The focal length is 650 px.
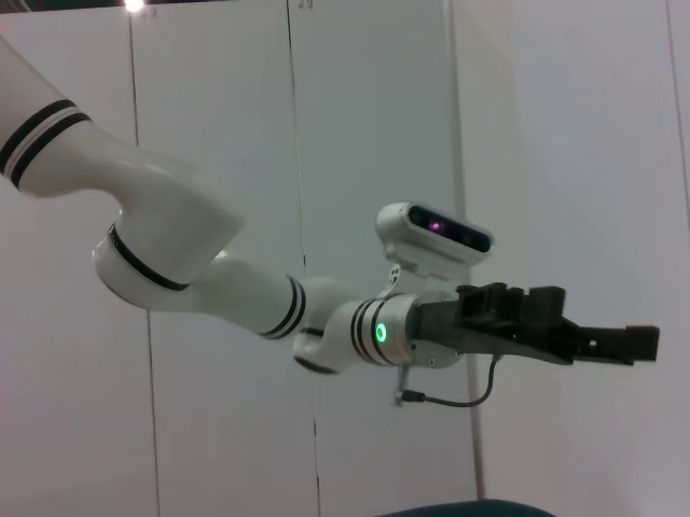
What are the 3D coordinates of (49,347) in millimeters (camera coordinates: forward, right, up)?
(1325, -610, -175)

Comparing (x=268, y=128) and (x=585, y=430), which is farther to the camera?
(x=268, y=128)

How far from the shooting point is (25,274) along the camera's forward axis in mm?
1336

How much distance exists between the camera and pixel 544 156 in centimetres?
96.4

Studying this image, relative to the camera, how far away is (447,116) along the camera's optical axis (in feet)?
4.624

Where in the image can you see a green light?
(380, 333)

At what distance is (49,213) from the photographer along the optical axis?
134.3cm

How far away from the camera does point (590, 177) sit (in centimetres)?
83.9

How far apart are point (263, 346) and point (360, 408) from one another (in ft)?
0.758

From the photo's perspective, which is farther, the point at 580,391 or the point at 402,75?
the point at 402,75

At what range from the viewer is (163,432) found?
130.3cm

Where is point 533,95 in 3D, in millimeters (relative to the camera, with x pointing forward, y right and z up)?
(997, 274, 251)

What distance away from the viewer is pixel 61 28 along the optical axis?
142.1 centimetres

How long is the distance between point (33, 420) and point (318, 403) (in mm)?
567

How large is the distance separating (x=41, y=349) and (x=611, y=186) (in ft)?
3.645

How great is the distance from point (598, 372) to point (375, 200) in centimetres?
66.8

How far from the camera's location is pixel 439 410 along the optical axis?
1.297 m

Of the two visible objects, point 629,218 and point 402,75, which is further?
point 402,75
